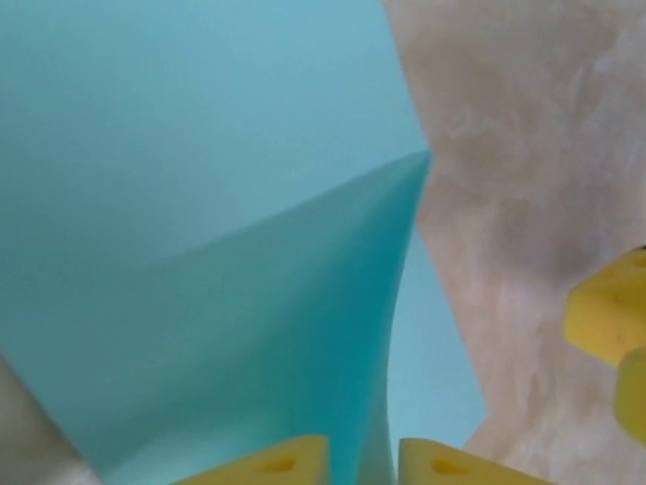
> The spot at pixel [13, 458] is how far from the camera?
3.8 in
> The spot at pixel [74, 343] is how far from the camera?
4.0 in
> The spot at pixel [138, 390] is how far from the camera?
4.3 in
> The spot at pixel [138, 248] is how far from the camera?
4.2 in
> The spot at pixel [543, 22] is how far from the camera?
7.4 in
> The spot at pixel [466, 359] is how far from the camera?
6.7 in
